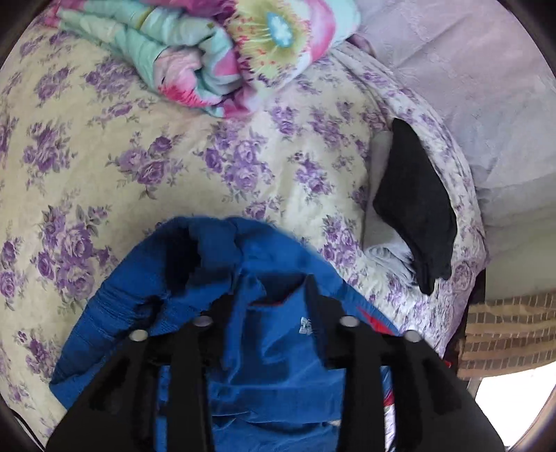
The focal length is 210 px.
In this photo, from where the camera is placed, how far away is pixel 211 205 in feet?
0.52

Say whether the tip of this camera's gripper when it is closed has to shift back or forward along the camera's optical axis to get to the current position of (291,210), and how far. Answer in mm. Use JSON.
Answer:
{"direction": "forward", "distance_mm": 82}

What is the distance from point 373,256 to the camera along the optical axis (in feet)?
0.91

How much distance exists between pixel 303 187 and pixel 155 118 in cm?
16.3

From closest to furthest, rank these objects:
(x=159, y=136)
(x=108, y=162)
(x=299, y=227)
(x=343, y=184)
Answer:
1. (x=108, y=162)
2. (x=159, y=136)
3. (x=299, y=227)
4. (x=343, y=184)

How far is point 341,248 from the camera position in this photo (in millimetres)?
248

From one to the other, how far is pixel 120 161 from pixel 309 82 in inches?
10.94

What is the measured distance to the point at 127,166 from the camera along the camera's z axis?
0.12 meters

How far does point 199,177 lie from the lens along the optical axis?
0.15m

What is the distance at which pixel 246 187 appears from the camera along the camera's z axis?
7.21 inches

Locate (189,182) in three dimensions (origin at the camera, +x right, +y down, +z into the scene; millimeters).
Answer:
(-64, -35, 147)

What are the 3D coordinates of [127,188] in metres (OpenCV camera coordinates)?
(-0.102, -0.028, 0.120)

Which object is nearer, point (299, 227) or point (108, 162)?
point (108, 162)

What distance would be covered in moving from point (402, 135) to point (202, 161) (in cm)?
32.3

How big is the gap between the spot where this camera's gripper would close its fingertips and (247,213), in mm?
73

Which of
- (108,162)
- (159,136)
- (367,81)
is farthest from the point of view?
(367,81)

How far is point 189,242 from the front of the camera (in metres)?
0.13

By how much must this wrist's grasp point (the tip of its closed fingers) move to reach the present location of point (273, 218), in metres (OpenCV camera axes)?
(-0.001, -0.044, 0.068)

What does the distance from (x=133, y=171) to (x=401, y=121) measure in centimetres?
42.1

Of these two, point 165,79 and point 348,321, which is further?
point 165,79

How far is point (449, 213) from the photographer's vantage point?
0.32m

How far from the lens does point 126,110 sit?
0.403 ft

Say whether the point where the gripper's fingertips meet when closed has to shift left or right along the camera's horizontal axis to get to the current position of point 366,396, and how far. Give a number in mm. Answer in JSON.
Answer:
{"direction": "right", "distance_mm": 25}

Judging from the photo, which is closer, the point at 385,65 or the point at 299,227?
the point at 299,227

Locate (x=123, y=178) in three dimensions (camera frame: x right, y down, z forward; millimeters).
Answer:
(-106, -35, 119)

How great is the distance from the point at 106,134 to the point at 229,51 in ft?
0.36

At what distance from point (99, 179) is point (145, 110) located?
0.07 metres
